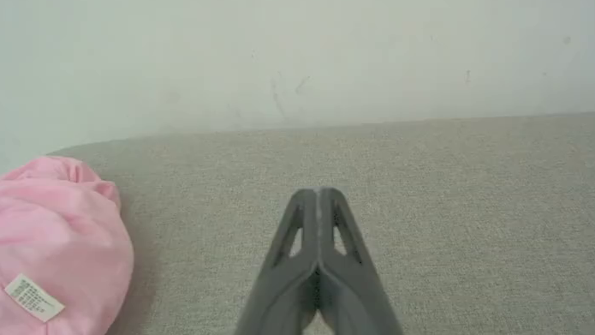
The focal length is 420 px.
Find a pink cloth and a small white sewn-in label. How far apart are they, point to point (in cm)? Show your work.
Pink cloth: at (27, 223), depth ≈ 25.0 cm
Small white sewn-in label: at (35, 300), depth ≈ 21.3 cm
Difference in the image plane ≈ 4.4 cm
Depth difference = 25.0 − 21.3 = 3.7 cm
Distance = √(difference in the image plane² + depth difference²) = √(4.4² + 3.7²) = 5.7 cm
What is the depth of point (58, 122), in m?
0.61
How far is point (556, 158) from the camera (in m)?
0.38
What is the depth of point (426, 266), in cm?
27.6
